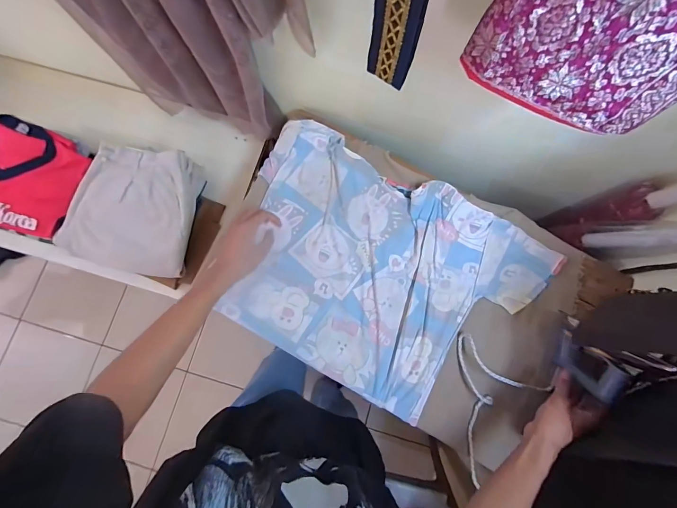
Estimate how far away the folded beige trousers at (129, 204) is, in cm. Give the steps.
Opposite edges: (75, 193), (192, 225)
True span ≈ 28.4 cm
Span in the image = sqrt((192 - 75)^2 + (225 - 193)^2) = 121 px
Focal length ≈ 330 px
Distance = focal length * true span / span in the image = 330 * 28.4 / 121 = 77.5 cm
